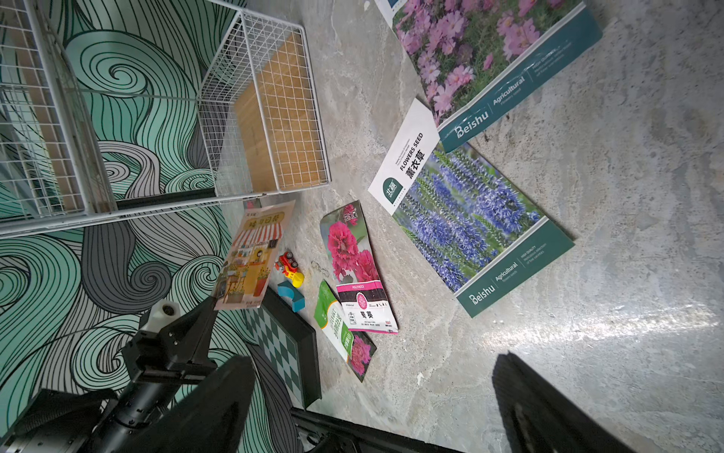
- Euclidean the surface at (535, 312)–the surface at (339, 289) (m): 0.275
- Euclidean the surface at (454, 135)–the surface at (201, 37) (m): 0.540
- Euclidean the surface at (117, 174)–the surface at (344, 90) (m): 0.715
- camera-to-surface at (201, 37) distance (m): 0.482
- proximity winner the surface at (117, 174) vs the surface at (403, 185): surface at (403, 185)
